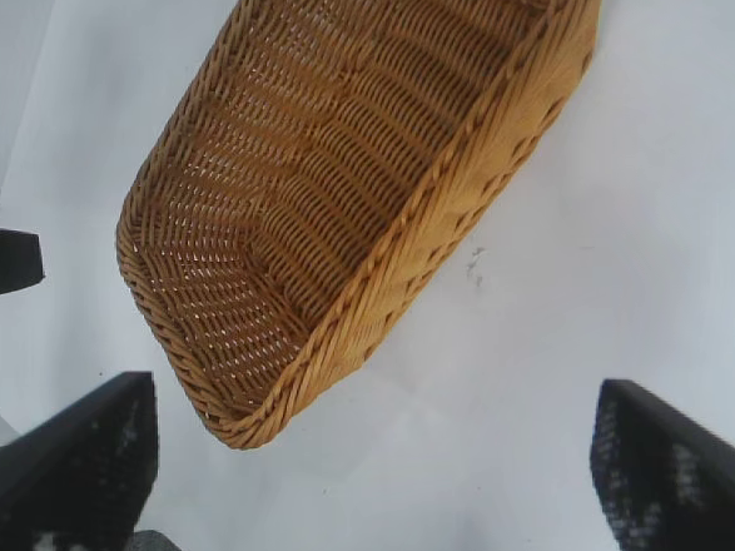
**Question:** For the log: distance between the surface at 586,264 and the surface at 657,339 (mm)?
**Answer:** 44

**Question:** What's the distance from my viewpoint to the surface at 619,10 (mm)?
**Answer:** 302

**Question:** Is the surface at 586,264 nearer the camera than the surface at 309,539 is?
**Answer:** yes

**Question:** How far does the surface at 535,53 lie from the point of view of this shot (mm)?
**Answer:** 241

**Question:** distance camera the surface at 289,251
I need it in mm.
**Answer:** 397

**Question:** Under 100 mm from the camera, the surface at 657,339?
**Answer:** no

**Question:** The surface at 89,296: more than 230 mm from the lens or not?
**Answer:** yes

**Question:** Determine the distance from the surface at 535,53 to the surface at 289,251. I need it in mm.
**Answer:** 204

